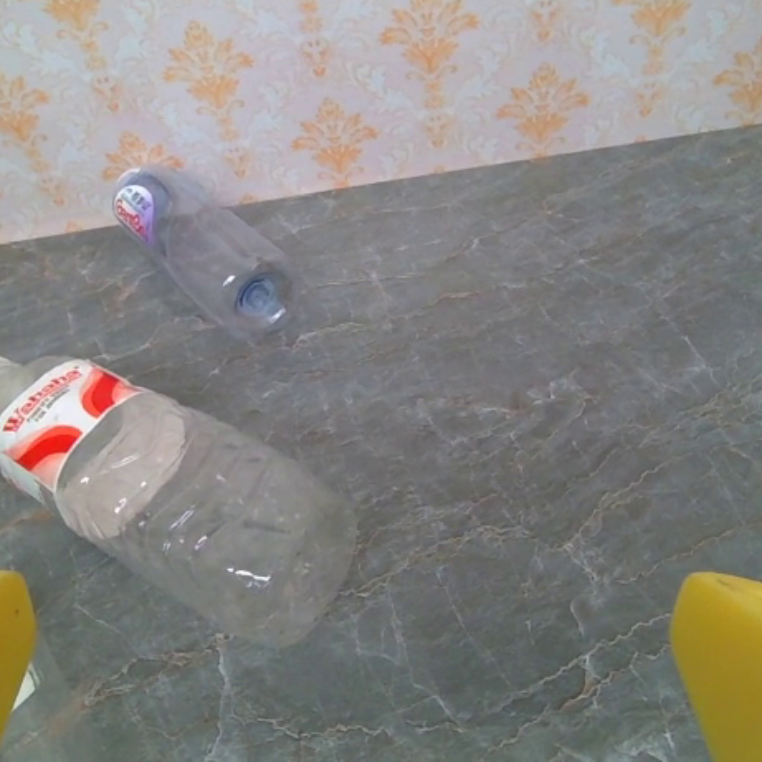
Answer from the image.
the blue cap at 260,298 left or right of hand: Left.
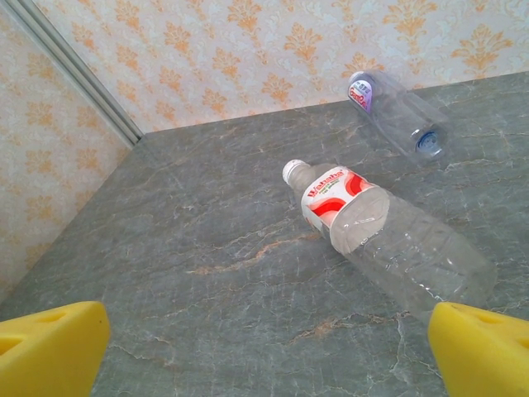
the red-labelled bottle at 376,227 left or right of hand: Right.
